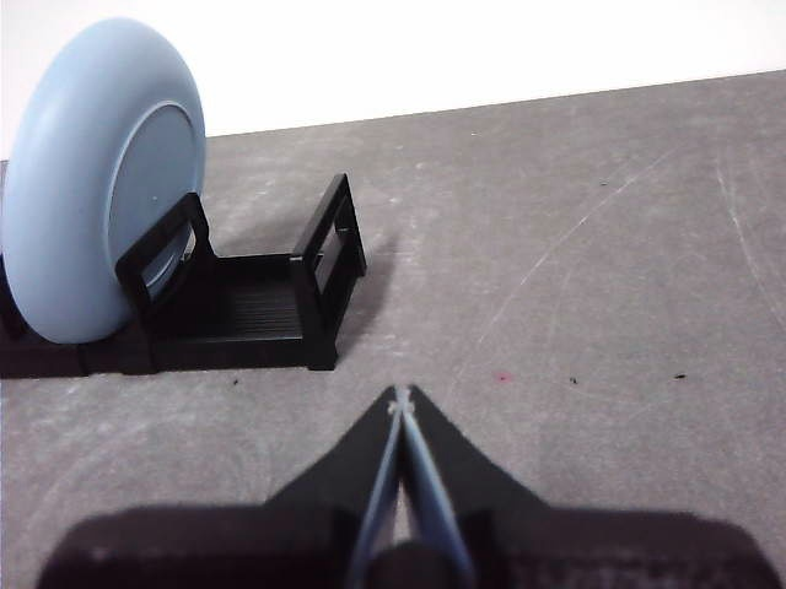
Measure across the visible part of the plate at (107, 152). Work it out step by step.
Real span ≈ 17.2 cm
Edges: (21, 312), (171, 45)
Apparent span = √((171 − 21)² + (312 − 45)²) = 306 px
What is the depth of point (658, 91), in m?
0.675
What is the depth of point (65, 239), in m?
0.271
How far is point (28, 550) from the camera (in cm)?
25.2
